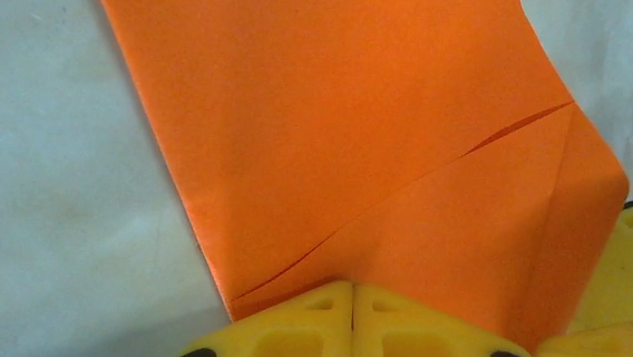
<question>how far do I still have to push forward to be even with the orange paper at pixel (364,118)
[centimeters]</question>
<answer>around 1.6 cm</answer>
<question>What is the lateral distance, with direction, from the gripper tips to the orange paper, in centimeters?</question>
<answer>0.2 cm right</answer>
<question>Need the vertical delta between the gripper's pointing axis and the orange paper in tool coordinates. [centimeters]</question>
<answer>3.7 cm up</answer>
